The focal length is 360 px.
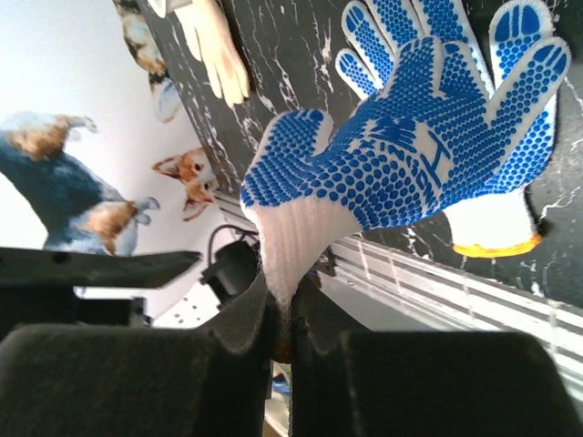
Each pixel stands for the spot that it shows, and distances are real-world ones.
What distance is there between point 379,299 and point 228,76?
0.355 meters

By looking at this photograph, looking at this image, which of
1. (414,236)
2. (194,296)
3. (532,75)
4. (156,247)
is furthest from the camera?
(156,247)

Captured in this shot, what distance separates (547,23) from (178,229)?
29.08 inches

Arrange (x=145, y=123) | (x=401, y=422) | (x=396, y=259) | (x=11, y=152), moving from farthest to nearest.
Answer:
1. (x=145, y=123)
2. (x=11, y=152)
3. (x=396, y=259)
4. (x=401, y=422)

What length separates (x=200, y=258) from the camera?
0.200 m

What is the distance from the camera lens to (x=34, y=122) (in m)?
0.620

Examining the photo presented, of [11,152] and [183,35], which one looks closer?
[183,35]

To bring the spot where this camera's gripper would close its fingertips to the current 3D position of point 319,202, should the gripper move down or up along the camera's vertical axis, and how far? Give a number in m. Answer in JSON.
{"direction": "up", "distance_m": 0.026}

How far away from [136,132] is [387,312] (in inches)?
23.10

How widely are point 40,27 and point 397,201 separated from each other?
2.413ft

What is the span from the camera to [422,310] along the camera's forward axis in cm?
40.4

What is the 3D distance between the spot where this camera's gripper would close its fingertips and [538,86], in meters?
0.155

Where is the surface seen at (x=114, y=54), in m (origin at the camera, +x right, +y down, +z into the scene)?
(-0.337, -0.319, 0.669)

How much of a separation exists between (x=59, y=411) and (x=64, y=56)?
777 millimetres

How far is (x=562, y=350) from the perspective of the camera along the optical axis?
11.02 inches

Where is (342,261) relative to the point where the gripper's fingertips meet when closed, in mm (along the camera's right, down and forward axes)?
(73, 35, 347)

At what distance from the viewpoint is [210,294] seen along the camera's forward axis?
0.514 meters

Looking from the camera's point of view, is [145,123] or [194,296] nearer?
[194,296]

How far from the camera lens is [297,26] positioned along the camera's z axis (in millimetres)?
332

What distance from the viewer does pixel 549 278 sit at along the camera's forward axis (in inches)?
10.10

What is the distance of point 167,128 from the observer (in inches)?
29.44

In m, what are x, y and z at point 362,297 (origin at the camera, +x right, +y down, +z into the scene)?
(0.098, 0.105, 0.501)

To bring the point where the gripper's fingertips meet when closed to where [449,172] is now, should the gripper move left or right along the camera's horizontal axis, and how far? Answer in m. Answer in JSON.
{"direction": "right", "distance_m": 0.068}

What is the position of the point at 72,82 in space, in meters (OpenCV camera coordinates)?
(-0.399, -0.254, 0.641)

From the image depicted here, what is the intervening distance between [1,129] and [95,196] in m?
0.178

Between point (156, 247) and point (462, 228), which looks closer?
point (462, 228)

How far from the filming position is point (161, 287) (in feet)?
0.710
